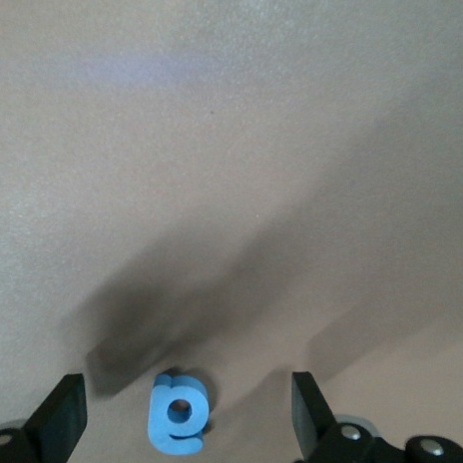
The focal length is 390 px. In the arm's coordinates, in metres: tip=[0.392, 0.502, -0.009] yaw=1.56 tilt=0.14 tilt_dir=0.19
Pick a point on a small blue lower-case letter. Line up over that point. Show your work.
Small blue lower-case letter: at (178, 411)
Spot straight below the gripper: (189, 381)
Offset right in the image ≈ -0.005 m
Offset up in the image ≈ -0.008 m
Image right, in the arm's axes = (cos(yaw), sin(yaw)) = (cos(1.56), sin(1.56)) = (0.011, 1.000)
Image up, in the arm's axes = (-sin(yaw), cos(yaw)) = (-1.000, 0.011)
Move = offset right · image right + offset up · image up = -0.005 · (0.011, 1.000) + (-0.008) · (-1.000, 0.011) = (0.008, -0.005) m
Target = tip + move = (0.392, 0.502) + (0.008, -0.005) = (0.400, 0.497) m
Length of the move = √(0.008² + (-0.005)²) = 0.009 m
Lined up before moving (within 0.02 m)? 0.009 < 0.02, so yes
